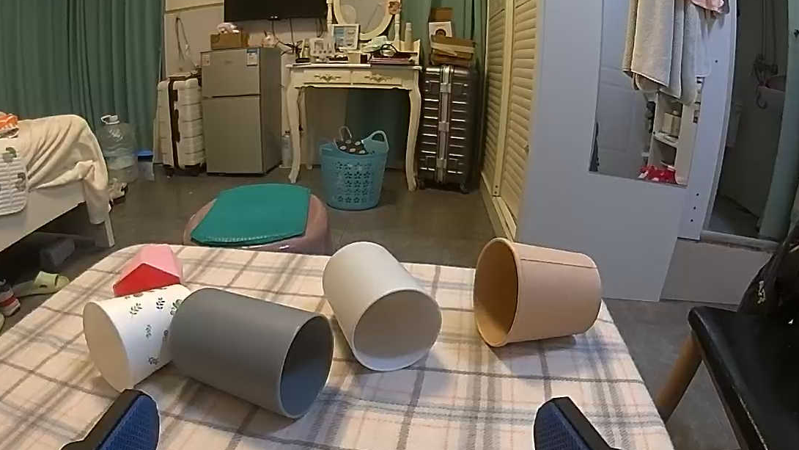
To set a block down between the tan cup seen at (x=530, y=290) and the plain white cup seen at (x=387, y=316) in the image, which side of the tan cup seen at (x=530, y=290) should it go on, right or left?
Left

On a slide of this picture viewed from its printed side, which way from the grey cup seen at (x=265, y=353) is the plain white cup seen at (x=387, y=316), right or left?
Right

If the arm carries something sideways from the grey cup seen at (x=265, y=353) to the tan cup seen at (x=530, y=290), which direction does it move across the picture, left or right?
Right

